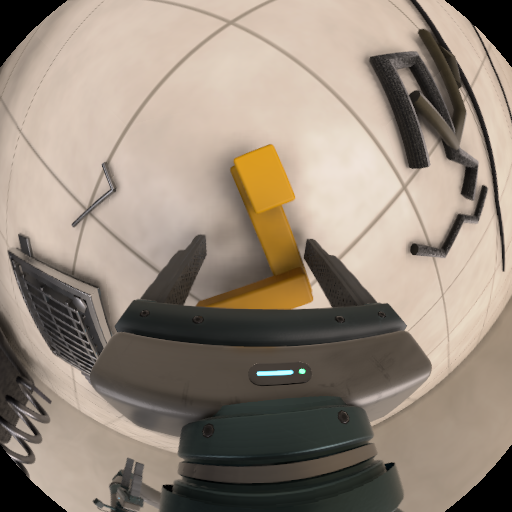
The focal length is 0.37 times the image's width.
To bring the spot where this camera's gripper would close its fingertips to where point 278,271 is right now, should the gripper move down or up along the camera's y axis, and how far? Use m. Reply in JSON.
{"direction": "down", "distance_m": 0.027}

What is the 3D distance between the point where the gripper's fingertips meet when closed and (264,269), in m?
0.05

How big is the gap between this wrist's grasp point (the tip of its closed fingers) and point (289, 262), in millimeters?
40

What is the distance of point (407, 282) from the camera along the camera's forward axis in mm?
268

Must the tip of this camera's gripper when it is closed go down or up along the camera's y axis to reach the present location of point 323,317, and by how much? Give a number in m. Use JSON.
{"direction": "down", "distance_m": 0.036}

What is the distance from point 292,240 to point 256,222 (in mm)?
41

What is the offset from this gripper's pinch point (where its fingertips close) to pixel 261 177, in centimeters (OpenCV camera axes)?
(0.4, -5.0, -6.9)

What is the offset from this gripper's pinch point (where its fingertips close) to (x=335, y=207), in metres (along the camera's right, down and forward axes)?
(0.095, -0.048, 0.004)

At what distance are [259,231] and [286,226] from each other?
2.7 centimetres

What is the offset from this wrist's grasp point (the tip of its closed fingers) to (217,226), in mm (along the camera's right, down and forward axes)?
(-45, -24, 10)

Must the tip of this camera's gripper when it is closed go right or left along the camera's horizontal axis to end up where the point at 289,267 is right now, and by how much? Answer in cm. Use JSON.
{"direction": "right", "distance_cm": 3.5}

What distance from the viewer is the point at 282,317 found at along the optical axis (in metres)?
0.07

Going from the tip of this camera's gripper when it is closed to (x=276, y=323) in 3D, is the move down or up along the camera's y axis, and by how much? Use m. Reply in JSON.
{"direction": "down", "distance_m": 0.037}

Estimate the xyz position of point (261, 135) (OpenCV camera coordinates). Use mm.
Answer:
(6, -129, 177)

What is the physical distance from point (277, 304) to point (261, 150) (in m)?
0.14

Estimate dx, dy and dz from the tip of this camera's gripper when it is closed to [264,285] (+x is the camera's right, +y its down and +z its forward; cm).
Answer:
(0.8, 4.0, -1.9)

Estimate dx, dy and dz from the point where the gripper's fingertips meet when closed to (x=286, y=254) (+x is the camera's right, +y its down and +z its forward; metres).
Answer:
(0.031, 0.009, -0.013)

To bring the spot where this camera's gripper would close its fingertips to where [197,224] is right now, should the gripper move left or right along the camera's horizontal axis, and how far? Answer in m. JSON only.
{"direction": "left", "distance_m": 0.069}

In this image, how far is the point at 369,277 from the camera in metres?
0.26

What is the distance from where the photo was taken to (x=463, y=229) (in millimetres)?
227
